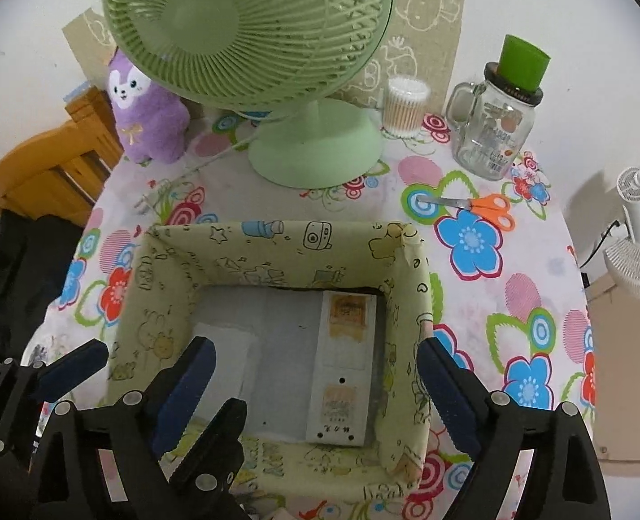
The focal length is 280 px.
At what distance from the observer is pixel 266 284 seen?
9.04 inches

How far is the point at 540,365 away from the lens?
20.0 cm

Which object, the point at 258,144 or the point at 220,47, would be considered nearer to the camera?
the point at 220,47

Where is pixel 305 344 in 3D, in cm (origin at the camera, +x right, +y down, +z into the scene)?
(-1.2, 7.1, 22.6)

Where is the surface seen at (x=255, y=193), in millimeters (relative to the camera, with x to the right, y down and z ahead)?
(-75, -78, 310)

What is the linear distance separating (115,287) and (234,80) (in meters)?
0.27

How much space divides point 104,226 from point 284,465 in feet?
1.27

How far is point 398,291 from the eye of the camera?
7.19 inches

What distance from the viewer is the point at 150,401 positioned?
6.5cm

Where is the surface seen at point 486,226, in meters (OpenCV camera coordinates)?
(0.190, -0.039, 0.273)

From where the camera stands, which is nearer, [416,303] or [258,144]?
[416,303]

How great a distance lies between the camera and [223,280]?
0.750ft

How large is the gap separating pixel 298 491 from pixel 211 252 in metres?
0.16

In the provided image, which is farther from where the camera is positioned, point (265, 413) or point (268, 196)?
point (268, 196)

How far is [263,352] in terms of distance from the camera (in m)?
0.22

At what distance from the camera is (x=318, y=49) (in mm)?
131

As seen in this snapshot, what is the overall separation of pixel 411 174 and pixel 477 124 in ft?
0.35

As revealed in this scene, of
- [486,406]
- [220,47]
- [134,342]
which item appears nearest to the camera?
[486,406]

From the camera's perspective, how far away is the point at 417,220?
28.1 cm

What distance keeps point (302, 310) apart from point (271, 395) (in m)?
0.08

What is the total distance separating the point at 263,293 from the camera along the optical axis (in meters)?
0.25

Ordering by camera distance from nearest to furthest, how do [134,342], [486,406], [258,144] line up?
[486,406] → [134,342] → [258,144]

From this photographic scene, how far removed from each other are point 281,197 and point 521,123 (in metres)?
0.29
